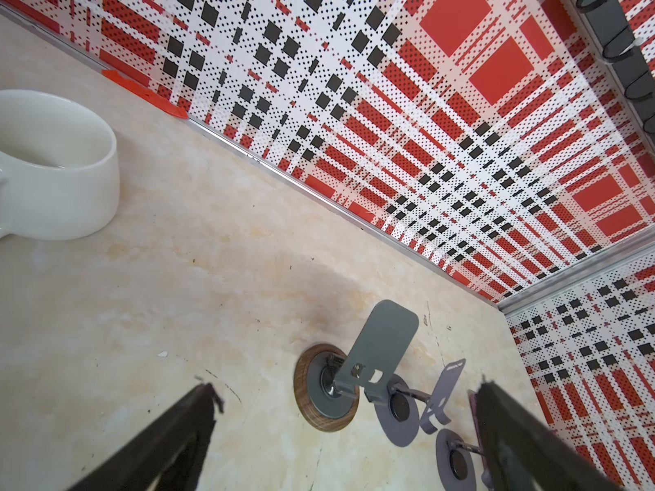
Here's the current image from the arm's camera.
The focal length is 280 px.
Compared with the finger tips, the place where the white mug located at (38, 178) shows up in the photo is higher.
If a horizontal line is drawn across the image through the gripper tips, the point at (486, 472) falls below it.
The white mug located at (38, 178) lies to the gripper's left.
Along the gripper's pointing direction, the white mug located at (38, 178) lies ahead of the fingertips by 13.7cm.
